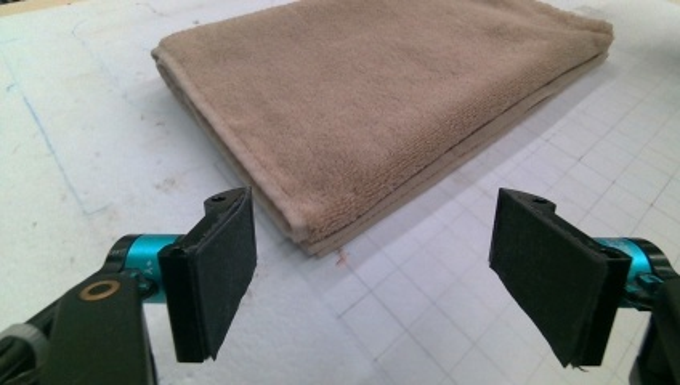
- farthest of the point at (236, 328) and the point at (647, 175): the point at (647, 175)
- depth at the point at (214, 167): 209 millimetres
- farther target (the point at (153, 90), the point at (568, 332)): the point at (153, 90)
- the point at (380, 243) camera depth: 185 millimetres
- the point at (411, 364) distance to camera: 148 millimetres
